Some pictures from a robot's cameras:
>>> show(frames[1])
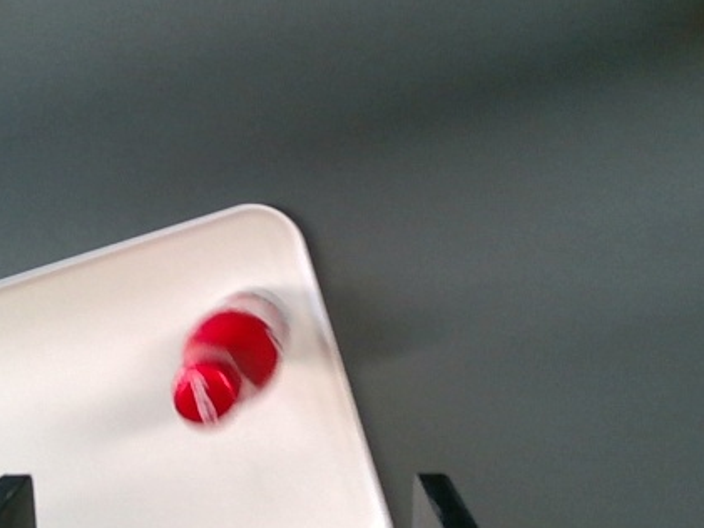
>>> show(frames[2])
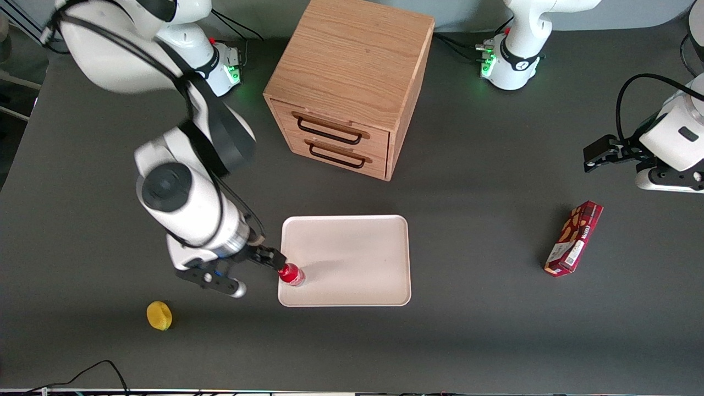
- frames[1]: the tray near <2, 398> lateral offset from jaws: 171 mm to the left
